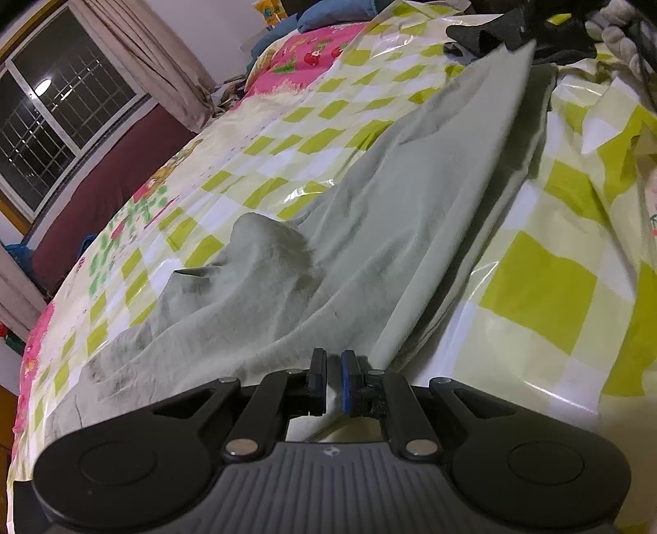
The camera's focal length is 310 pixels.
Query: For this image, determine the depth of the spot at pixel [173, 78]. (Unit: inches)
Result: 59.8
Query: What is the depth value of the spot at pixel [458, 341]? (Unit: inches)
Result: 5.7
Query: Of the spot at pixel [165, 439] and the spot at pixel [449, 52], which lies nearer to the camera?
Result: spot at pixel [165, 439]
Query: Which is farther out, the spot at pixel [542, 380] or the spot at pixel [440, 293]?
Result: spot at pixel [440, 293]
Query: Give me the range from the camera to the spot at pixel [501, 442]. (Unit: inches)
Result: 2.2
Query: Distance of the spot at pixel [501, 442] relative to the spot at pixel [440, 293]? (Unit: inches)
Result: 4.3
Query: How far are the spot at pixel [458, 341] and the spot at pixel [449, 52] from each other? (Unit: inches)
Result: 20.3
